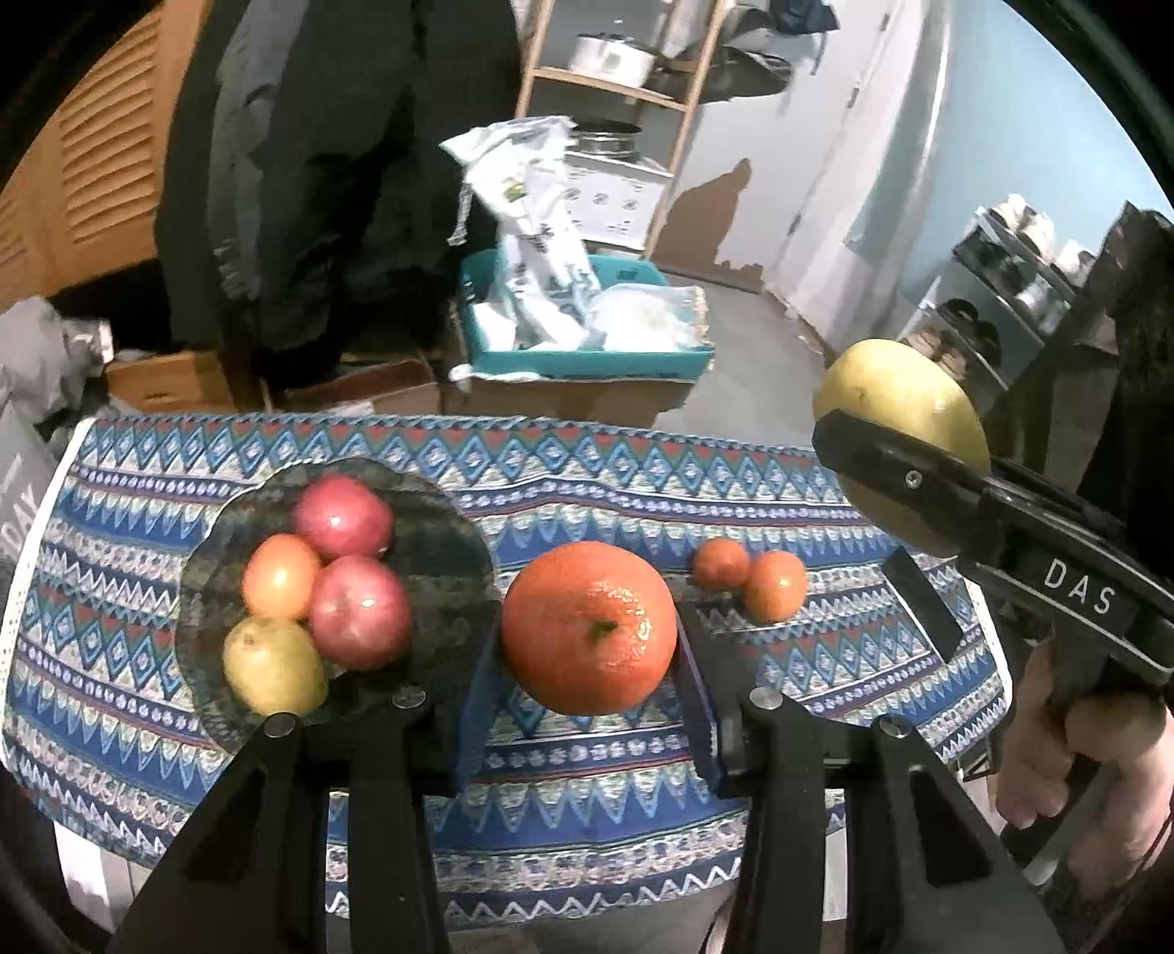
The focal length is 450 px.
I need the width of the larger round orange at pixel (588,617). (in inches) 1.6 inches
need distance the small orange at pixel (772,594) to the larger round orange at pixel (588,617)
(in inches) 11.4 inches
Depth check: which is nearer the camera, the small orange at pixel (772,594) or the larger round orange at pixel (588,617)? The larger round orange
